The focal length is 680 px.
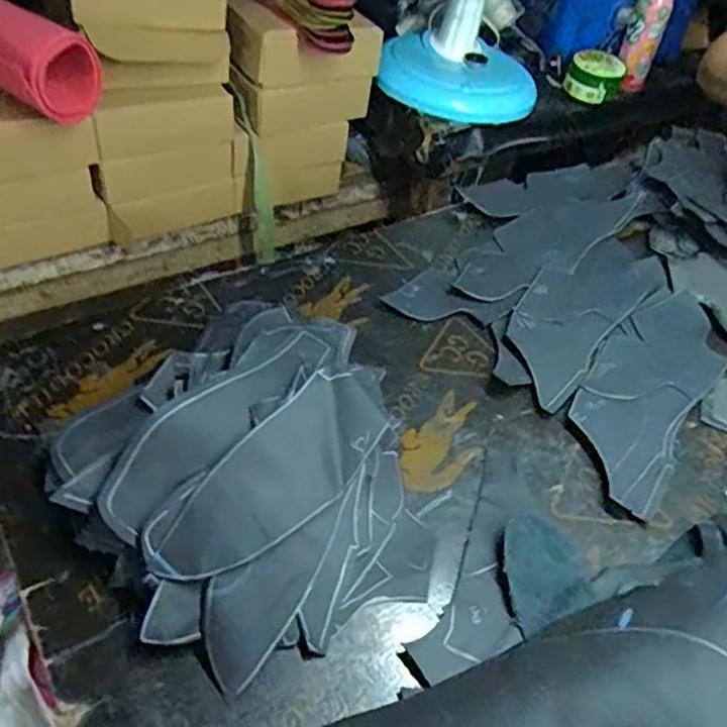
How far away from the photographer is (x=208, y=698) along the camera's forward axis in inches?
15.30

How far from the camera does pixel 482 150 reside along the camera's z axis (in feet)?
3.792

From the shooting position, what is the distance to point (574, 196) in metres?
0.797

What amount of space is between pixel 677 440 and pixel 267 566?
35.4 centimetres

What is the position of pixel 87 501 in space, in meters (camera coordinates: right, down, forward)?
(-0.170, 0.085, 0.420)

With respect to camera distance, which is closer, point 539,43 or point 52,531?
point 52,531

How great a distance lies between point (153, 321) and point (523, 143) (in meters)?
0.908

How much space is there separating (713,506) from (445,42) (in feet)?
2.998

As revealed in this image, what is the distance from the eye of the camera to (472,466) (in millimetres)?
527

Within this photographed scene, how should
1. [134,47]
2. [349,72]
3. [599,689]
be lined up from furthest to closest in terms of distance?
[349,72], [134,47], [599,689]

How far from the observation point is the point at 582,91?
1.208 metres

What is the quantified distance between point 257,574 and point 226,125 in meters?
0.784

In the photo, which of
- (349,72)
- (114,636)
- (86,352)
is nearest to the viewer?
(114,636)

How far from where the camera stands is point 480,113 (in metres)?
1.148

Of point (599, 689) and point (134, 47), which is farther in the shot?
point (134, 47)

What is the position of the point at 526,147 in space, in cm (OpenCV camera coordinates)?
(30.8, -40.7, 128.5)

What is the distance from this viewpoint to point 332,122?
3.663 feet

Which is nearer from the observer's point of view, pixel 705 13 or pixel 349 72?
pixel 349 72

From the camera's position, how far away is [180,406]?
441 millimetres

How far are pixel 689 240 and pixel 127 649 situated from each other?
0.686 meters

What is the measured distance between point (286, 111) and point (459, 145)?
0.947 ft

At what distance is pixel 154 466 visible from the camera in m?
0.431

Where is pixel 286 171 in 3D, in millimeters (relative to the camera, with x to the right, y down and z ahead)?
(-129, -322, 1139)
